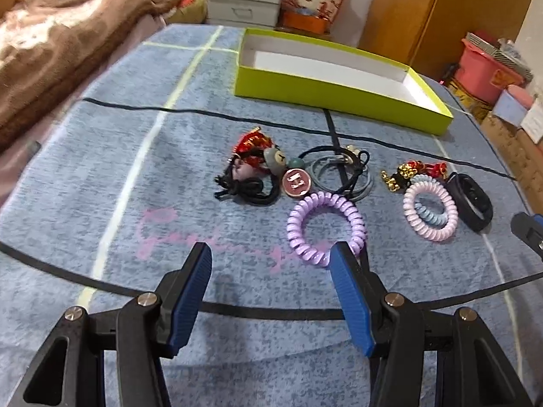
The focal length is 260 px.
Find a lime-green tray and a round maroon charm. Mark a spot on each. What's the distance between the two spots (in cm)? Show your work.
Lime-green tray: at (293, 65), depth ≈ 33.4 cm
Round maroon charm: at (295, 179), depth ≈ 18.1 cm
Difference in the image plane ≈ 15.6 cm
Depth difference = 33.4 - 18.1 = 15.3 cm
Distance = sqrt(difference in the image plane^2 + depth difference^2) = sqrt(15.6^2 + 15.3^2) = 21.9 cm
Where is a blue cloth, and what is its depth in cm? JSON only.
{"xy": [114, 200], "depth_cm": 14.9}
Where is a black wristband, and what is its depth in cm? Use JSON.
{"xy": [467, 202], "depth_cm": 19.5}
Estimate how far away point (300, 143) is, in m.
0.220
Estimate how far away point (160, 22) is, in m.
0.768
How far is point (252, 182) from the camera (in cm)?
17.3
